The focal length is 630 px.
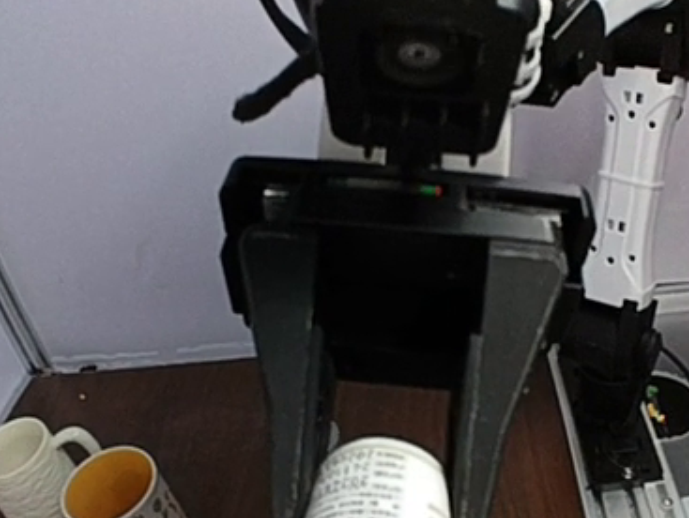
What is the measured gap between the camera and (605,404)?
21.26 inches

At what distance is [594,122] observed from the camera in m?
0.660

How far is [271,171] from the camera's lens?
0.560 ft

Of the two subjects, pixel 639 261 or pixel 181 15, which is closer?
pixel 639 261

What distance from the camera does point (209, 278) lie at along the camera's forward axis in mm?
804

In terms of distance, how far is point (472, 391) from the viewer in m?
0.131

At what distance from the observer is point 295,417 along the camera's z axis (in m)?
0.131

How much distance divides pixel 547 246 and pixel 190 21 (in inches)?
23.86

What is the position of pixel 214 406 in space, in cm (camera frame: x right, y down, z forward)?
(-15.1, 16.7, 70.7)

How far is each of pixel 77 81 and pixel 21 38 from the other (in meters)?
0.094

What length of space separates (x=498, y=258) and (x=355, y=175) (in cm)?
4.6

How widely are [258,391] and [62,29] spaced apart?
484 millimetres

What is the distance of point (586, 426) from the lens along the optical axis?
0.557 m

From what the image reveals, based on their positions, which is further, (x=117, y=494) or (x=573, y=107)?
(x=573, y=107)

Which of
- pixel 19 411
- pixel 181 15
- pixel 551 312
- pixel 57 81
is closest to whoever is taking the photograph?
pixel 551 312

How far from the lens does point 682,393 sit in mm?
575

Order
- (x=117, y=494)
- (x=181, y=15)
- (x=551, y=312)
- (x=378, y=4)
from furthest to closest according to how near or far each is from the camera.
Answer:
(x=181, y=15)
(x=117, y=494)
(x=551, y=312)
(x=378, y=4)

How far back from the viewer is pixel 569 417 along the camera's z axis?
0.587m

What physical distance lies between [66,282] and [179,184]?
0.239 m

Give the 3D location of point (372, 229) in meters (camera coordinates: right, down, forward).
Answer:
(0.007, -0.007, 0.151)

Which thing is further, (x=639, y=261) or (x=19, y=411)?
(x=19, y=411)

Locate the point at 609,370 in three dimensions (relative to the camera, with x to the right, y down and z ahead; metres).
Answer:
(0.226, 0.093, 0.500)

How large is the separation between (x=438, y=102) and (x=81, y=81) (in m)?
0.689
